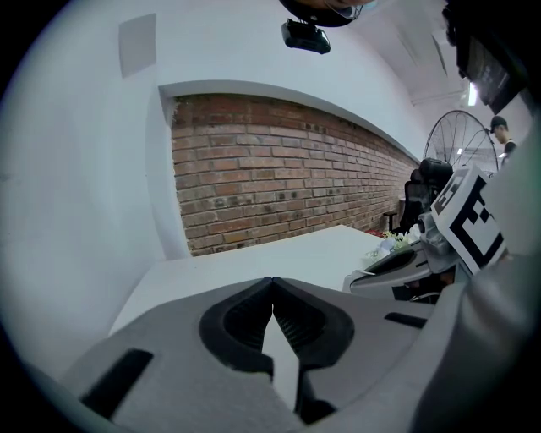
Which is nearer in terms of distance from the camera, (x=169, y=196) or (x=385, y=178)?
(x=169, y=196)

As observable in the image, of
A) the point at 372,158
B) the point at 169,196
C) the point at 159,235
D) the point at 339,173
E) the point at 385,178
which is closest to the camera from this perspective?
the point at 159,235

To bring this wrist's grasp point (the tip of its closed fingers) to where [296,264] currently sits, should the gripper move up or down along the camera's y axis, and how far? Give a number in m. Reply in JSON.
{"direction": "down", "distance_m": 0.077}

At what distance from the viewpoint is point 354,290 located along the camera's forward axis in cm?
13.4

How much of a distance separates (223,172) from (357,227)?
3.705ft

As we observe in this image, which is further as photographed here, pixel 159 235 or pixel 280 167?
pixel 280 167

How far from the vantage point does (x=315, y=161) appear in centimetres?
73.0

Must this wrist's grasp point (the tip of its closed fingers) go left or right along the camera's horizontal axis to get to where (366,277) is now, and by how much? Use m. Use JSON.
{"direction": "right", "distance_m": 0.112}

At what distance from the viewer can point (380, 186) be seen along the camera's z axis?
109.0cm

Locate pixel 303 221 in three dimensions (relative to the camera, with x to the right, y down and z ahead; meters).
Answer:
(0.202, 0.037, 0.769)

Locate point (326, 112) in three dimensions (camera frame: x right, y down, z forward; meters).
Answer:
(0.385, -0.714, 0.701)

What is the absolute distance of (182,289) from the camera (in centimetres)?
24.1

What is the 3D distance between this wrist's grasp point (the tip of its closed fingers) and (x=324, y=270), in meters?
0.23

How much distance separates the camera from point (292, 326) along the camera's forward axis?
2.98 inches

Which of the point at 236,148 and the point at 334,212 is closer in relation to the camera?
the point at 236,148

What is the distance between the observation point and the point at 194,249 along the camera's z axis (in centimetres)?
56.2

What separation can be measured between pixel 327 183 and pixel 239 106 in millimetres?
682

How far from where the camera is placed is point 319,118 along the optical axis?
0.69 m

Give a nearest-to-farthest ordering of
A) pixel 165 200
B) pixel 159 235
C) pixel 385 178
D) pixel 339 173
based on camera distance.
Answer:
pixel 159 235, pixel 165 200, pixel 339 173, pixel 385 178

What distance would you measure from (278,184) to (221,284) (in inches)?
21.24

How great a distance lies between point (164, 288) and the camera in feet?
0.77

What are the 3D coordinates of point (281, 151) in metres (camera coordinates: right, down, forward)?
(0.058, -0.345, 0.641)

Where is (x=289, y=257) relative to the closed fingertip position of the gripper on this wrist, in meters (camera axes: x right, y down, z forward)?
(0.046, 0.069, 0.254)

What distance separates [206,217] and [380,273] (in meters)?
0.62

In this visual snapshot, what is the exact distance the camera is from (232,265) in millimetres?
340

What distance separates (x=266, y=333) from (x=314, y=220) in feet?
2.38

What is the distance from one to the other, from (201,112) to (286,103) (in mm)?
464
